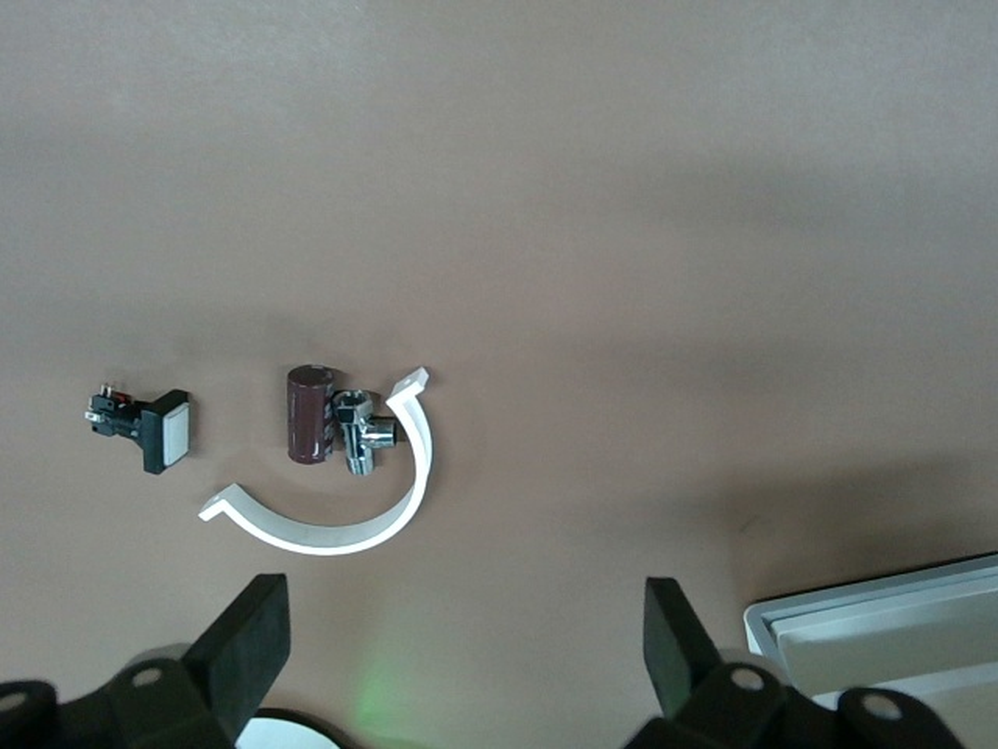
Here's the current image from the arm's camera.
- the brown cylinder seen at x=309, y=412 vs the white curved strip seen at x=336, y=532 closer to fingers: The brown cylinder
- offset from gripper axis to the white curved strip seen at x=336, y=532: Left by 12 cm / down by 8 cm
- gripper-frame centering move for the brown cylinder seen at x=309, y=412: Left by 12 cm / up by 2 cm
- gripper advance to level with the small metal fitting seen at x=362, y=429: 24 cm
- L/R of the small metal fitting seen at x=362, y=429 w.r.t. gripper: Left
